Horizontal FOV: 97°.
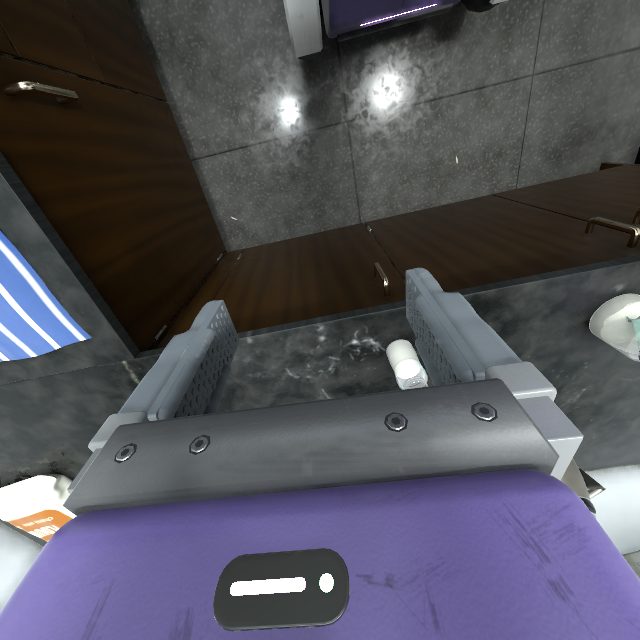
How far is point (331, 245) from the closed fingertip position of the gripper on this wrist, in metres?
0.772

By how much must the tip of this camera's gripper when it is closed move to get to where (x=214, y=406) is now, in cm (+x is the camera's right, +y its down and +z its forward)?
(-4.2, 4.3, -3.5)

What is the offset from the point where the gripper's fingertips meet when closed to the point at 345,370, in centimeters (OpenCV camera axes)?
(4.8, 9.9, 36.3)

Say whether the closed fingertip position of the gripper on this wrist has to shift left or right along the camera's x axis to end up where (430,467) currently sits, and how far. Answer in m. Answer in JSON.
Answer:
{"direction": "right", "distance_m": 0.022}

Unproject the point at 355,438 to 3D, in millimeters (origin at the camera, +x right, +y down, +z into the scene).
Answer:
(7, 24, 58)

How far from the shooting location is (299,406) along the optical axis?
2.64 inches

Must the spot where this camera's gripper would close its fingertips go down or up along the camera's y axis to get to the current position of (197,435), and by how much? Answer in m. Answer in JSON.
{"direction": "down", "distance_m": 0.033}

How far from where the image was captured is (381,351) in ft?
1.626

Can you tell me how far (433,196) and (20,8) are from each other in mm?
1105

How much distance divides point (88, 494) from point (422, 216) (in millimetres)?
1045

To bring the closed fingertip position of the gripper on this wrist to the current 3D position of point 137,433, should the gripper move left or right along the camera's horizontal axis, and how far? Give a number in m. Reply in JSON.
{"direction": "left", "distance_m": 0.042}

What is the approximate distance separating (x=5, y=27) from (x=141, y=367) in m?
0.516

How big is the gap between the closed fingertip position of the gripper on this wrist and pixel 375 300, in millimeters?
415

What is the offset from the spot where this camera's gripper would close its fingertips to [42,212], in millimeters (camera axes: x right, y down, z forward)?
(-366, -136, 221)

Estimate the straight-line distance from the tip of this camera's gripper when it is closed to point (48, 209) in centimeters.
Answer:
48.5

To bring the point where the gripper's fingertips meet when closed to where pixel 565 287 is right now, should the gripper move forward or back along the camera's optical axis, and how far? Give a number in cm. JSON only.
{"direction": "forward", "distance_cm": 28.7}

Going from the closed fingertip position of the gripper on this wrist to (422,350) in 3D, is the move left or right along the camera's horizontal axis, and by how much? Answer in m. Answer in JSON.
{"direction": "right", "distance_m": 0.047}

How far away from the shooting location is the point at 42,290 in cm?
41.2

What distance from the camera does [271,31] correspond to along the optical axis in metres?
0.831

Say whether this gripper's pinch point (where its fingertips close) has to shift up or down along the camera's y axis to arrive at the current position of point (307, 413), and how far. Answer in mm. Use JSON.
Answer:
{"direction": "down", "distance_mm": 28}
